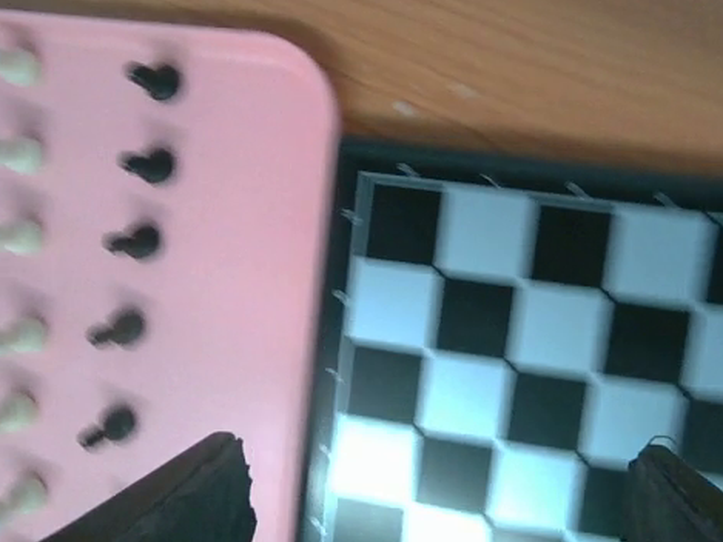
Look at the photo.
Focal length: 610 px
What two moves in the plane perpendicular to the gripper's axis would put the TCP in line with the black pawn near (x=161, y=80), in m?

Left: 0.116 meters and up: 0.032 meters

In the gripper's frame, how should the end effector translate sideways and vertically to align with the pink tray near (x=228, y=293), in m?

Left: 0.092 meters and down: 0.052 meters

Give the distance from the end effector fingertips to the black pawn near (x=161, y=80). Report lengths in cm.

21.4 centimeters

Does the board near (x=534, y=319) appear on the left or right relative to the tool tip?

Right

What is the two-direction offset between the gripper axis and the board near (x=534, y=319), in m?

Right: 0.033 meters and down: 0.047 meters

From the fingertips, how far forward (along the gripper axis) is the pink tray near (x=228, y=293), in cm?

15.2 centimeters

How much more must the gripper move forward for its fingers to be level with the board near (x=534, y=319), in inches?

4.9 inches

